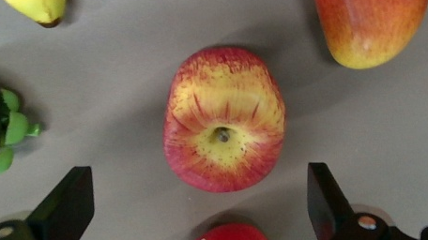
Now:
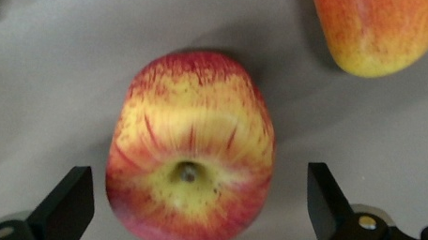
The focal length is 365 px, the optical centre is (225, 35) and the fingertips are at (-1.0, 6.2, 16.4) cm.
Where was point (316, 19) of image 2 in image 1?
[319, 24]
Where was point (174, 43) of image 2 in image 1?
[207, 40]
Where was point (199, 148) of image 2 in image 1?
[232, 117]
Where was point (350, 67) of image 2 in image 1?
[343, 60]
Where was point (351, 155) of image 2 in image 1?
[344, 130]
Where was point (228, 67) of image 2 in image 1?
[251, 59]
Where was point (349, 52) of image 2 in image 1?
[343, 49]
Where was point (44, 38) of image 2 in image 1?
[107, 35]
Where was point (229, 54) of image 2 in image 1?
[251, 49]
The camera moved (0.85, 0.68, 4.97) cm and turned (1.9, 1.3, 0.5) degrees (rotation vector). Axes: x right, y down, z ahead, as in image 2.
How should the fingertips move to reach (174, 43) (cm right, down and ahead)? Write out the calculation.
Same point in image 1: (207, 40)
Lens distortion: small
With the camera's turn undone = (207, 40) rotated by (-1.9, -1.3, -0.5) degrees = (199, 52)
Shift in x = 199 - 174 = 25 px
Pixels from centre = 199 - 225 = -26 px
Depth = (focal length * move right - pixels from centre * move ahead) / shift = (365 * 0.85 - (-26) * 4.97) / 25 = (310.25 - (-129.22)) / 25 = 439.47 / 25 = 17.6 cm
Right of the camera = (x - centre x) * depth / focal length = (174 - 225) * 17.6 / 365 = -2.5 cm
Down from the camera = (y - centre y) * depth / focal length = (43 - 35) * 17.6 / 365 = 0.4 cm
Offset = (right, down, depth) - fingertips = (-2.5, 0.4, 17.6) - (-1.0, 6.2, 16.4) = (-1.5, -5.8, 1.2) cm
Would closing now pinch that exact spot? no
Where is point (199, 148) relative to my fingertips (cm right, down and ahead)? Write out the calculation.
Same point in image 1: (232, 117)
Lens distortion: small
With the camera's turn undone = (232, 117) rotated by (-1.9, -1.3, -0.5) degrees = (225, 130)
Shift in x = 225 - 199 = 26 px
Pixels from centre = 225 - 225 = 0 px
Depth = (focal length * move right - pixels from centre * move ahead) / shift = (365 * 0.85 - 0 * 4.97) / 26 = (310.25 - 0) / 26 = 310.25 / 26 = 11.9 cm
Right of the camera = (x - centre x) * depth / focal length = (199 - 225) * 11.9 / 365 = -0.8 cm
Down from the camera = (y - centre y) * depth / focal length = (148 - 35) * 11.9 / 365 = 3.7 cm
Offset = (right, down, depth) - fingertips = (-0.8, 3.7, 11.9) - (-1.0, 6.2, 16.4) = (0.2, -2.5, -4.5) cm
Would closing now pinch that exact spot? no
